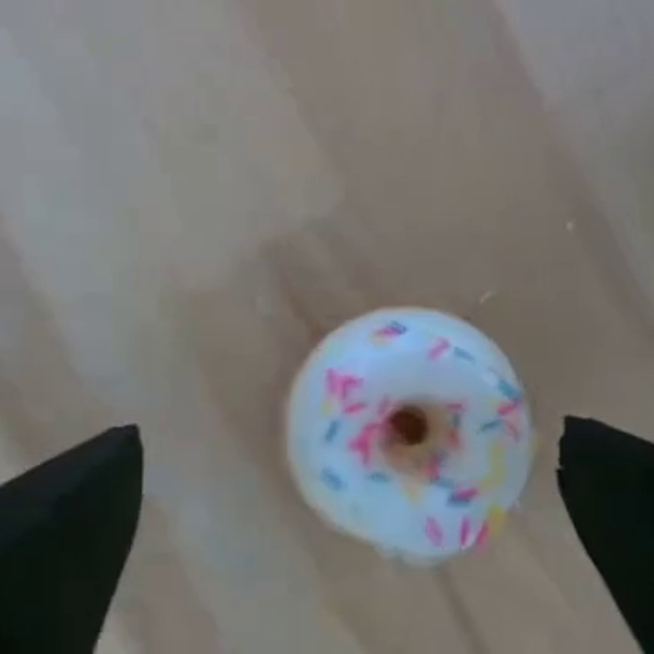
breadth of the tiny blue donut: 0.05 meters.
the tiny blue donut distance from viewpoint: 0.12 meters.
